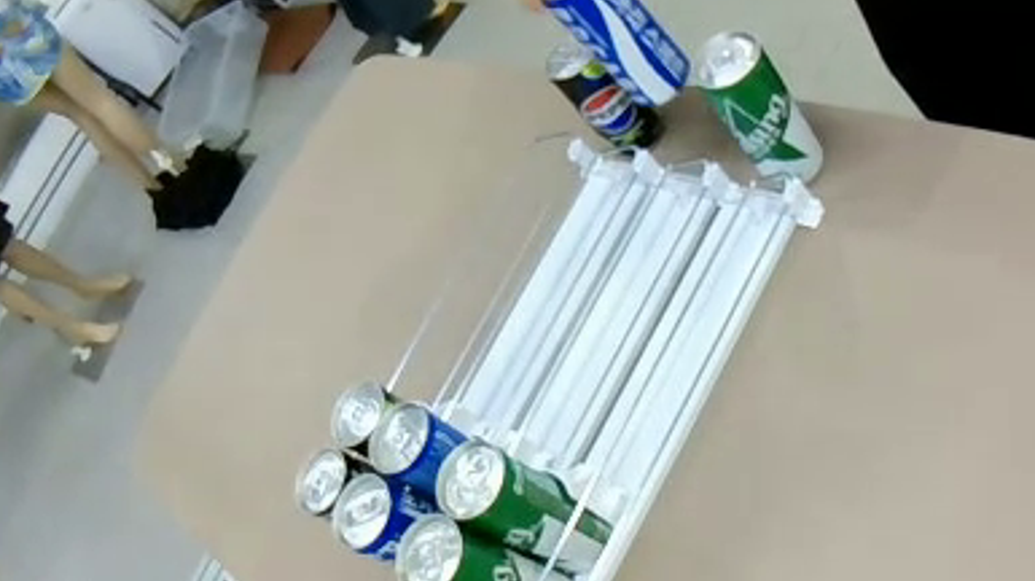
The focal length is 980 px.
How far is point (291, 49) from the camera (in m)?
3.095
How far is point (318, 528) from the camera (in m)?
0.854
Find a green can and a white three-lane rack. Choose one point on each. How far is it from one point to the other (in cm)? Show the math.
Green can: at (746, 87), depth: about 63.9 cm
White three-lane rack: at (600, 342), depth: about 76.1 cm
Gap in the image plane: about 19.7 cm
Depth gap = 76.1 - 63.9 = 12.2 cm
Total distance = sqrt(gap in the image plane^2 + depth gap^2) = sqrt(19.7^2 + 12.2^2) = 23.2 cm
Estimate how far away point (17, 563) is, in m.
2.819
